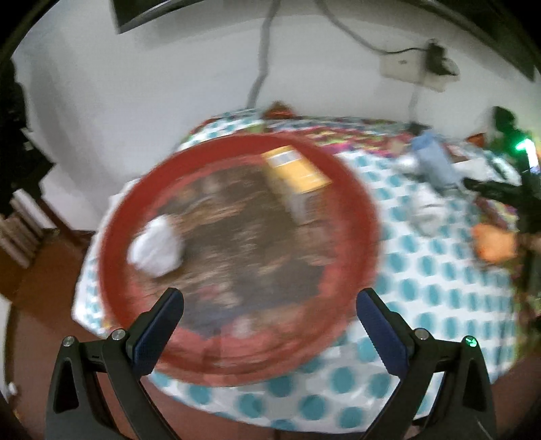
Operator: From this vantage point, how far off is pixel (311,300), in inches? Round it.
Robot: 7 inches
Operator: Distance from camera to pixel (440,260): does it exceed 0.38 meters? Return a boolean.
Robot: False
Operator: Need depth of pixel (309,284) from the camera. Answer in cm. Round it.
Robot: 19 centimeters
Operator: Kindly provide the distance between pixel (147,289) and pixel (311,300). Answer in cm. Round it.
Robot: 18 centimeters
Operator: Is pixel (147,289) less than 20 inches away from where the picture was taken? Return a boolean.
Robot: True
